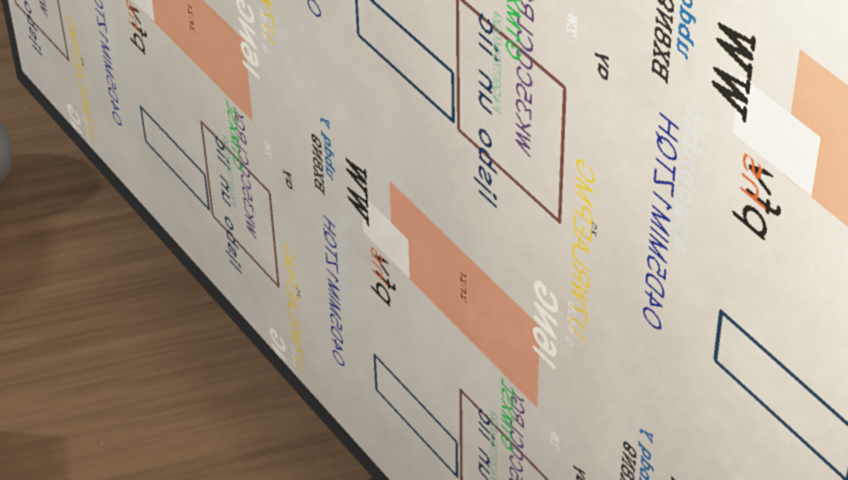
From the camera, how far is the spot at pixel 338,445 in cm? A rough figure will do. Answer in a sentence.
Seen from the camera, the spot at pixel 338,445 lies at a depth of 88 cm.
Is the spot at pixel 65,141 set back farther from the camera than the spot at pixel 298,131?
Yes.
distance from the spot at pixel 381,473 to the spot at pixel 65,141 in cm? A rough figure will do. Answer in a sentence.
In the real scene, the spot at pixel 381,473 and the spot at pixel 65,141 are separated by 36 cm, point to point.
